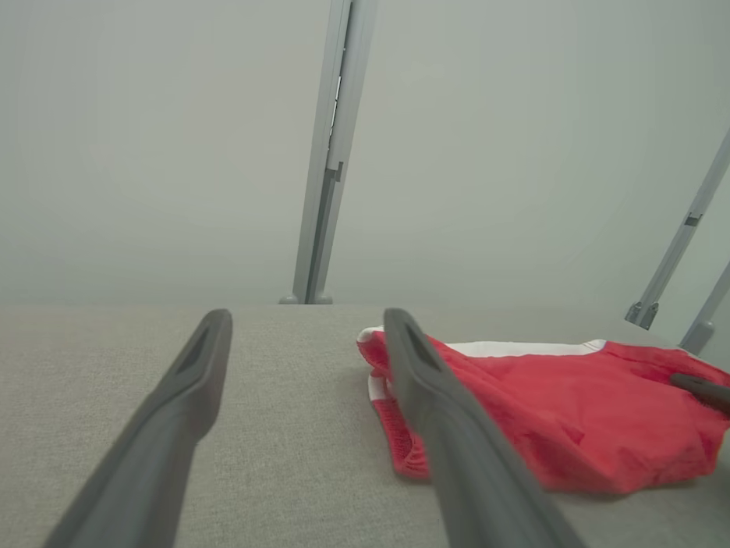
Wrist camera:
> how much farther is the spot at pixel (262, 137) compared to the garment at (556, 416)
32.5cm
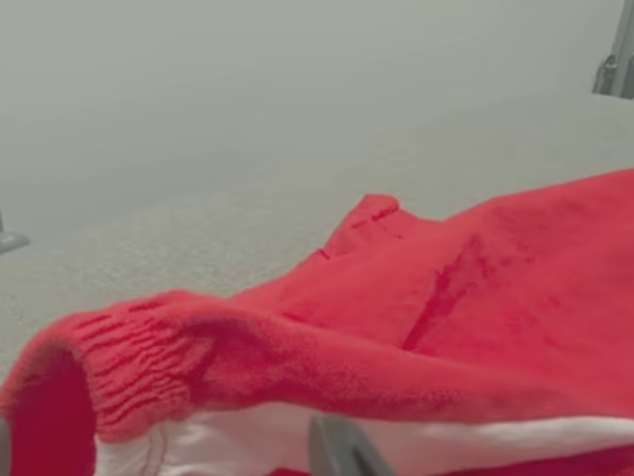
> how much farther is the spot at pixel (25, 236) compared to the gathered waistband at (140, 359)
55.9cm
